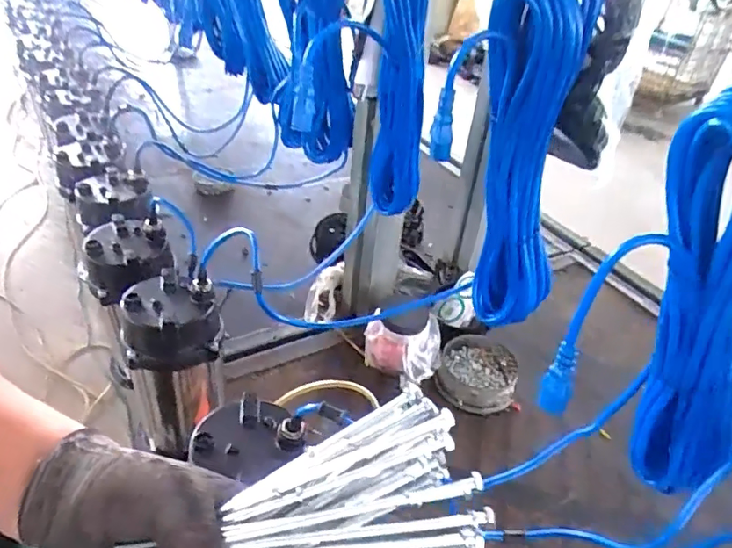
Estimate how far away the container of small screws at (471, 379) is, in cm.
96.5
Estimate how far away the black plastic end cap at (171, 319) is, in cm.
68.8
